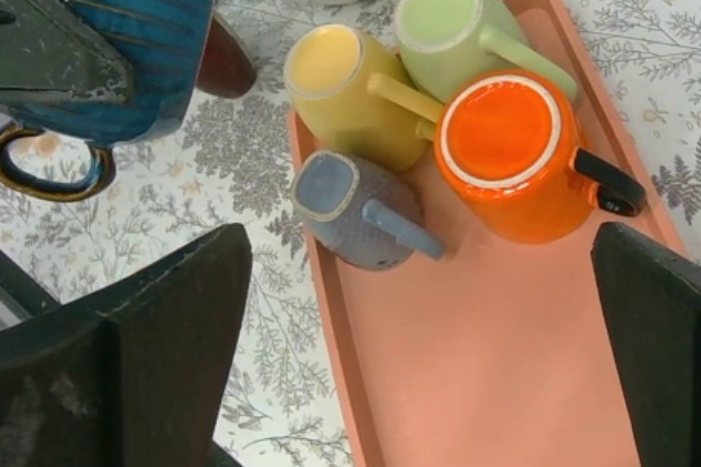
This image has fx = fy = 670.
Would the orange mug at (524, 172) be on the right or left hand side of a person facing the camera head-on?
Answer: left
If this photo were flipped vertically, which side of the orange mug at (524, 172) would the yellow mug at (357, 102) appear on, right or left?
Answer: left
